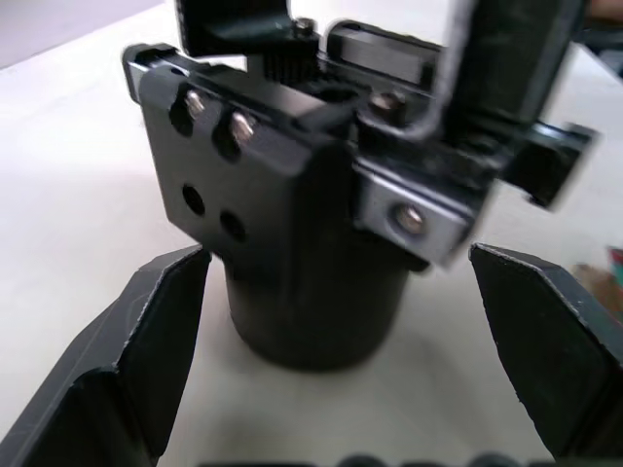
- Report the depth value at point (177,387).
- 2.9 inches
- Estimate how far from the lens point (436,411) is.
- 3.7 inches
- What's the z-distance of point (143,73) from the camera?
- 3.0 inches
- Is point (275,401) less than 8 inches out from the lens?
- yes
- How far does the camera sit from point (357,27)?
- 3.1 inches
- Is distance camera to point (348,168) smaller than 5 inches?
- yes
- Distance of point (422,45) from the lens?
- 2.9 inches
